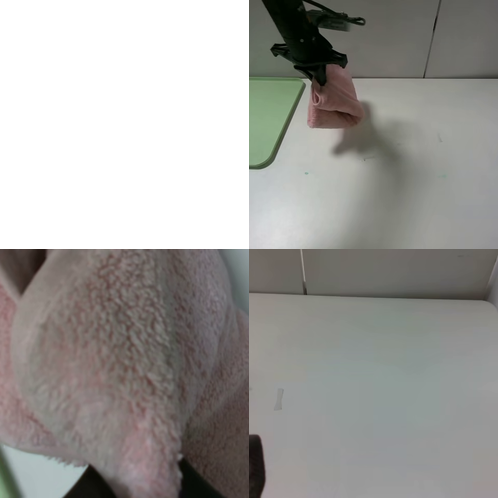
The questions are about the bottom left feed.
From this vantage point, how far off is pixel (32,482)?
0.294 meters
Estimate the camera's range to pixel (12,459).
0.291 meters
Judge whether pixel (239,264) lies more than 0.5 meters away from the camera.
no
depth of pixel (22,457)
0.290 meters
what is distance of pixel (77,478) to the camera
0.295 meters
